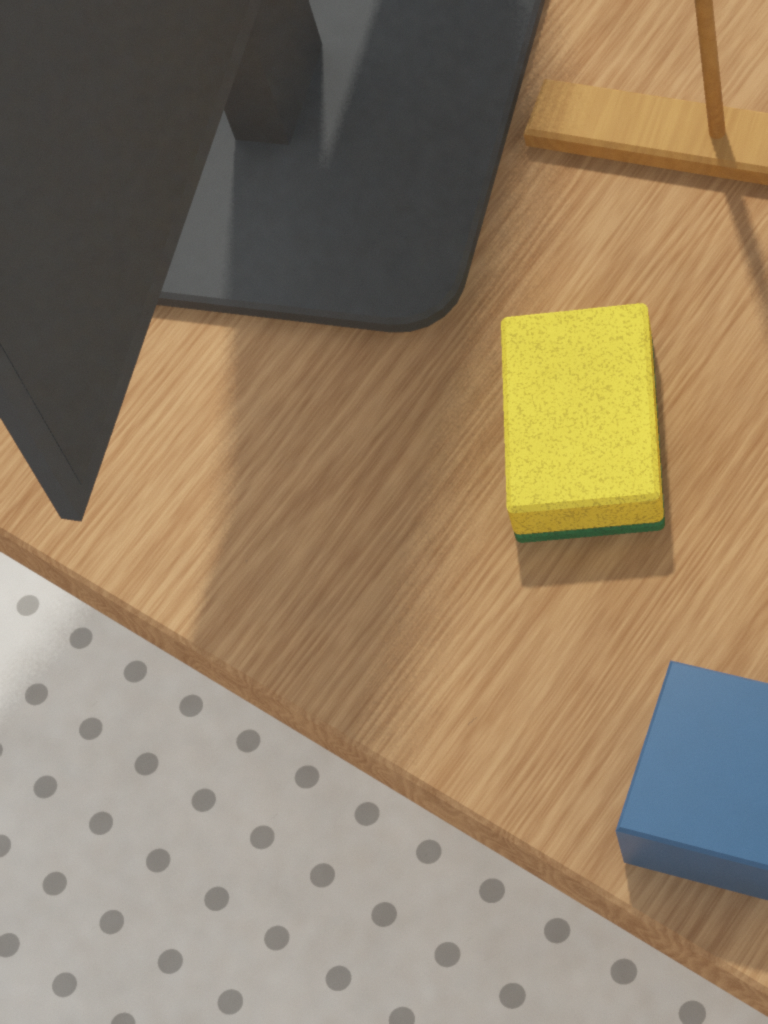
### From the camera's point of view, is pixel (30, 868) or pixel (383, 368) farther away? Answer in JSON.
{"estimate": "pixel (30, 868)"}

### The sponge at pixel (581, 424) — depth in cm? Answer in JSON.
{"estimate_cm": 95.0}

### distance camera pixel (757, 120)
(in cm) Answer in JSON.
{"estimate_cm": 102.3}

